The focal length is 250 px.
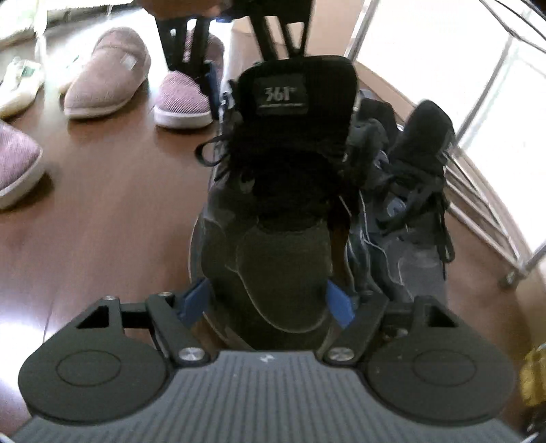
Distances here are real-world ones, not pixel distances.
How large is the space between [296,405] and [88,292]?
206mm

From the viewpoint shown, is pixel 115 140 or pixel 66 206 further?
pixel 115 140

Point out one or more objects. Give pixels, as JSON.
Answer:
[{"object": "white shoe", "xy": [17, 85]}]

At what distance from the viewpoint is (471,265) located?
32.6 cm

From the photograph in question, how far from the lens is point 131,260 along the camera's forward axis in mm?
204

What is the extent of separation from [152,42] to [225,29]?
71.5 cm

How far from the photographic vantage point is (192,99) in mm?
335

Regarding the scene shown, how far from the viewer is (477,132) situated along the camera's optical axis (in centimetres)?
45.4

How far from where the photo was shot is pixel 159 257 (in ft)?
0.704

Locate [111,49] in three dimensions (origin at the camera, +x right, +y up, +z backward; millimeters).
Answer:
(-284, 311, -321)

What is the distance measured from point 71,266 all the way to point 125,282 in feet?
0.194

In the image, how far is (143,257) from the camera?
0.210 metres

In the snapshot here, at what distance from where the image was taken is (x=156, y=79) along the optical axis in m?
0.473

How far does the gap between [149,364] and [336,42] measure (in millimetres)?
1480

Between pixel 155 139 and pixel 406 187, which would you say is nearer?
pixel 406 187

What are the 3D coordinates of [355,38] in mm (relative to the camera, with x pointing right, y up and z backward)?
(150, 309, -331)

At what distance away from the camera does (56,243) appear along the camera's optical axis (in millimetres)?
187

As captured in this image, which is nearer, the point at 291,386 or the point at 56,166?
the point at 291,386
